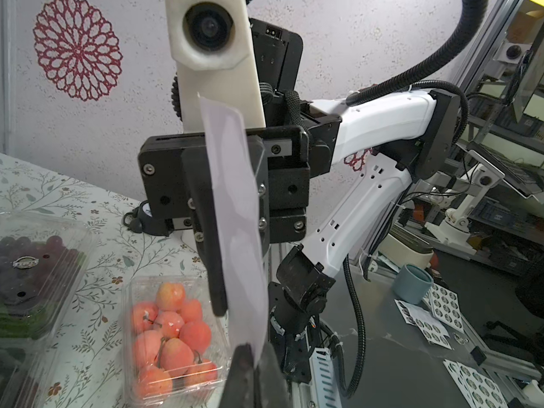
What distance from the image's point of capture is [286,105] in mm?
221

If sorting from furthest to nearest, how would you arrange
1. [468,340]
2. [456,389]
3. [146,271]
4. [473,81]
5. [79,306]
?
[468,340]
[473,81]
[456,389]
[146,271]
[79,306]

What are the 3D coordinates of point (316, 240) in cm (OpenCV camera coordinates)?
(6.8, 5.3, 45.1)

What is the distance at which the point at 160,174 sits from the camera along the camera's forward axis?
15.7 cm

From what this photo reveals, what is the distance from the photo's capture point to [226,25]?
116 mm

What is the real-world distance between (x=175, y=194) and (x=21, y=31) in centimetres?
78.5

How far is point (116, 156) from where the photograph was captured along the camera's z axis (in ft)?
2.40

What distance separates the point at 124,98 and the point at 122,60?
80 millimetres

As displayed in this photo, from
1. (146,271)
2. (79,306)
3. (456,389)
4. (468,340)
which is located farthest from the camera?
(468,340)

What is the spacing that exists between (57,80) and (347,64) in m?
0.69

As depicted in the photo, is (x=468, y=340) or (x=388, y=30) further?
(x=468, y=340)

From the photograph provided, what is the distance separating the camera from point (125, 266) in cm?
51.5

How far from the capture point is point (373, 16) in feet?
1.99

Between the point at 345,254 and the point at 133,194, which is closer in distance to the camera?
the point at 345,254

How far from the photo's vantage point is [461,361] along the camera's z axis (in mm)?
648

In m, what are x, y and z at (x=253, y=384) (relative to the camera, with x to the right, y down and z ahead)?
(-0.005, 0.040, 0.068)

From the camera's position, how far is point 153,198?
6.44 inches

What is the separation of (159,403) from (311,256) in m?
0.26

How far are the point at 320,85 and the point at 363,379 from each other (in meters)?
0.56

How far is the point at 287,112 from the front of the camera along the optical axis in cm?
22.2

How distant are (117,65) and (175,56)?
0.67m

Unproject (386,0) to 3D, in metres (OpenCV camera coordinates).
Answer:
(0.236, -0.399, 0.594)

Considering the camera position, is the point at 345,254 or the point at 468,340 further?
the point at 468,340
